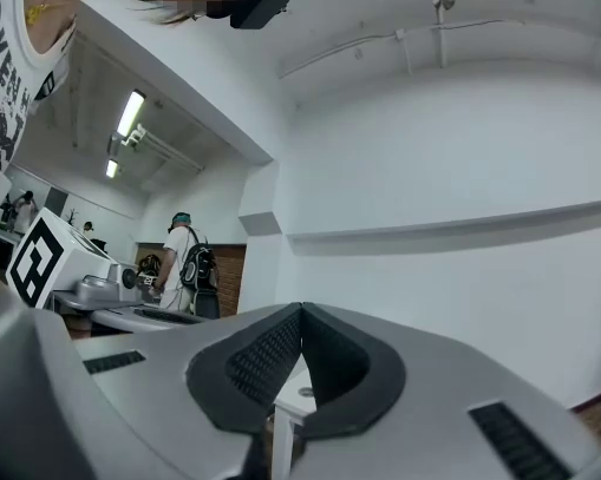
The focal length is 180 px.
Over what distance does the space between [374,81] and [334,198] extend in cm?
158.1

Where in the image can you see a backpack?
[203, 267]

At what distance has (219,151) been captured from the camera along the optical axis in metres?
3.078

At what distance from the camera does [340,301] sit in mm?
1367

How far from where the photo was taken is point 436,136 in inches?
42.32

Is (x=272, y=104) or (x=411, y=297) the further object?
(x=272, y=104)

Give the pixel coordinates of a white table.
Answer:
(289, 398)

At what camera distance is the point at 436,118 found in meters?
1.086

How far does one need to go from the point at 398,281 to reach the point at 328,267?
0.558 meters

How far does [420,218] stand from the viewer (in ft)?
3.454

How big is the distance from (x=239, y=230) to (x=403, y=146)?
75.09 inches

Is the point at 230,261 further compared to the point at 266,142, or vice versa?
the point at 230,261

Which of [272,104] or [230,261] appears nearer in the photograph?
[272,104]

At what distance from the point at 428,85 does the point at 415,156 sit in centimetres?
96.1

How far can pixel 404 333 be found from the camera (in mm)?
68

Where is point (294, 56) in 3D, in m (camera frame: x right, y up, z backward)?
(-0.078, 2.211, -1.492)

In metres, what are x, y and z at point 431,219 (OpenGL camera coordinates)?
(0.862, 0.110, -1.015)

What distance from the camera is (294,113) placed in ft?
6.702

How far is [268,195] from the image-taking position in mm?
1578
